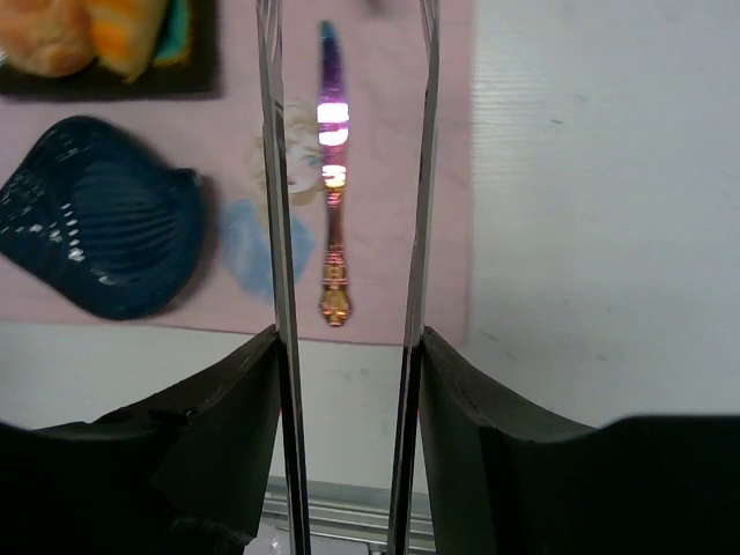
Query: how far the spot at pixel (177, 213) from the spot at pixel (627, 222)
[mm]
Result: 329 mm
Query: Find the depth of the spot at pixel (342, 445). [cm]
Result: Approximately 39.1 cm.
